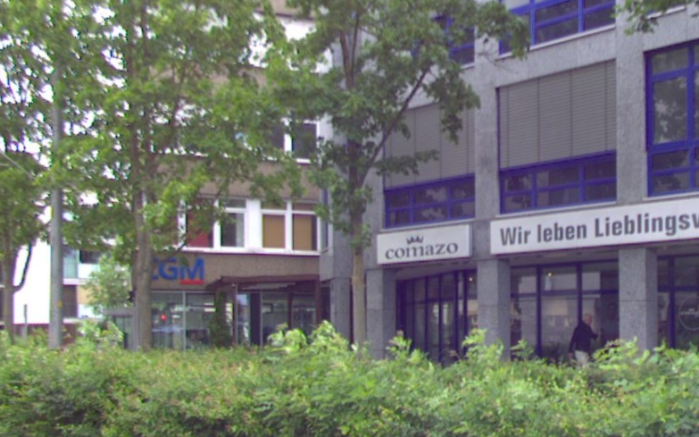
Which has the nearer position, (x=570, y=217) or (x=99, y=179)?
(x=570, y=217)

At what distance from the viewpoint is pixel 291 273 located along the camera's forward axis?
109 ft

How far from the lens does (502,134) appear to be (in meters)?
19.5

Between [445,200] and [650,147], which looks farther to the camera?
[445,200]

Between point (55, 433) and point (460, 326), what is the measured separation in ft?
43.9

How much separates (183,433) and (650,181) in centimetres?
1071

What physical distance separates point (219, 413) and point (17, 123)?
2023 centimetres

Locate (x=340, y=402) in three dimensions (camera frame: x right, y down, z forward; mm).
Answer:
(-70, 1544, 7680)

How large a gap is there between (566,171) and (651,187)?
210cm

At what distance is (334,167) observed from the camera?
1647cm

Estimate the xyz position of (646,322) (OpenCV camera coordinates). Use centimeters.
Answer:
(566, 188, 1630)

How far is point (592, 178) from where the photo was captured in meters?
17.7

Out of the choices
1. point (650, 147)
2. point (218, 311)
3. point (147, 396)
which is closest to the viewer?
point (147, 396)

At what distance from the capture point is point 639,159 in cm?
1669

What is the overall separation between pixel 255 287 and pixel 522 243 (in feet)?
41.2

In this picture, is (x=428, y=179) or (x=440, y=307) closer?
(x=428, y=179)

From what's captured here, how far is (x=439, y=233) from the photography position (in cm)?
2042

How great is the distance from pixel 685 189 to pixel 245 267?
19.7m

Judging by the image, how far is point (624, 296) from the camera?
1964cm

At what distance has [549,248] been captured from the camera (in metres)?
17.9

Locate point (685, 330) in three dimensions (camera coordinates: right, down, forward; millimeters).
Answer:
(7334, 2318, 18584)

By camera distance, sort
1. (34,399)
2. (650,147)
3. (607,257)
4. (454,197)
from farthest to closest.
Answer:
(454,197) → (607,257) → (650,147) → (34,399)

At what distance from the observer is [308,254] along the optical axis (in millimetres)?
33717
